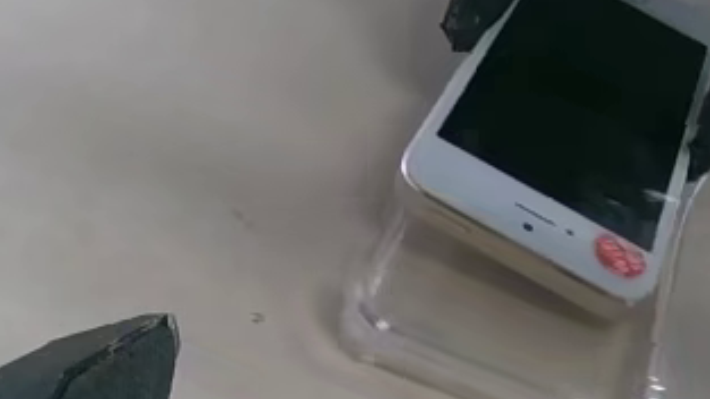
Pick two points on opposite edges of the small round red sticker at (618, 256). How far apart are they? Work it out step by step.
Real size ≈ 1.1 cm
Endpoints: (595, 245), (644, 269)
Size in the image = √((644 − 595)² + (269 − 245)²) = 55 px
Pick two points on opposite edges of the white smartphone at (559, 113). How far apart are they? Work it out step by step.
Real size ≈ 5.4 cm
Endpoints: (466, 62), (684, 182)
Size in the image = √((684 − 466)² + (182 − 62)²) = 249 px
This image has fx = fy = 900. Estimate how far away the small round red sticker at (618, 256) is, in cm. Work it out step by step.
Depth = focal length × real size / size in the image = 900 × 1.1 / 55 = 18.0 cm
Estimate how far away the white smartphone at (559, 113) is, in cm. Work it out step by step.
Depth = focal length × real size / size in the image = 900 × 5.4 / 249 = 19.5 cm
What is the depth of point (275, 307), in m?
0.151
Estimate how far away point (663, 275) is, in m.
0.187
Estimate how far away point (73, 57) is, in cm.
17.8
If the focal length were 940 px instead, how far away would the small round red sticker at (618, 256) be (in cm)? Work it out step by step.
Depth = focal length × real size / size in the image = 940 × 1.1 / 55 = 18.8 cm
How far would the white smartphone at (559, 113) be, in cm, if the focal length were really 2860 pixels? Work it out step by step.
Depth = focal length × real size / size in the image = 2860 × 5.4 / 249 = 62.0 cm
